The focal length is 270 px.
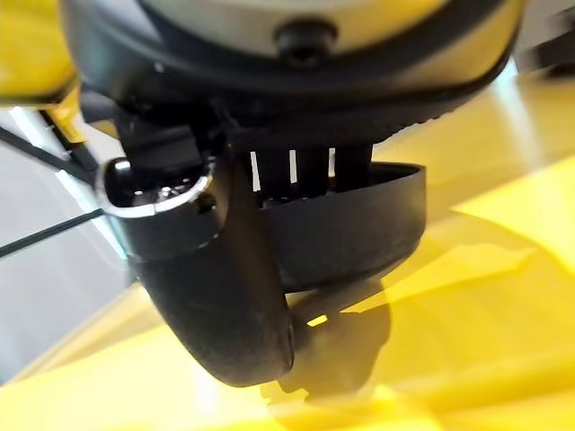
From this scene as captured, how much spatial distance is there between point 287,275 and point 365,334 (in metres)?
0.053

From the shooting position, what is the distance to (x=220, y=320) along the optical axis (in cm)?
6.7

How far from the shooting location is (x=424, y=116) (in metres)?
0.060

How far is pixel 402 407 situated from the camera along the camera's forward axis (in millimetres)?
87

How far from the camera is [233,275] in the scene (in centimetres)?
6.2

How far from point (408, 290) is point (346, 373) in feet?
0.162

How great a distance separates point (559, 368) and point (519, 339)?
0.040ft

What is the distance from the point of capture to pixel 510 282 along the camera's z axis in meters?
0.105

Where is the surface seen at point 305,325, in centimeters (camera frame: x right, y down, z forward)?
(0.9, 5.1, 13.6)

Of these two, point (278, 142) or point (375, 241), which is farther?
point (375, 241)

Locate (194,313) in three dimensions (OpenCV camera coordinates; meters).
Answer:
(-0.022, 0.022, 0.065)

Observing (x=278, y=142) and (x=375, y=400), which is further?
(x=375, y=400)

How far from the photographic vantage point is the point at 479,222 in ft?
0.483

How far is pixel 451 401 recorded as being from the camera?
0.081 meters

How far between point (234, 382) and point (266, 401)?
4.5cm

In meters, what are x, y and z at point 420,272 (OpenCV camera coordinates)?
(0.067, 0.024, 0.135)

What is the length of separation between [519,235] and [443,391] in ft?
0.280

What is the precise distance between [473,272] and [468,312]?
0.024 m

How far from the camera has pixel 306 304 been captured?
5.76 inches

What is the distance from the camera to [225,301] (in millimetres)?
65
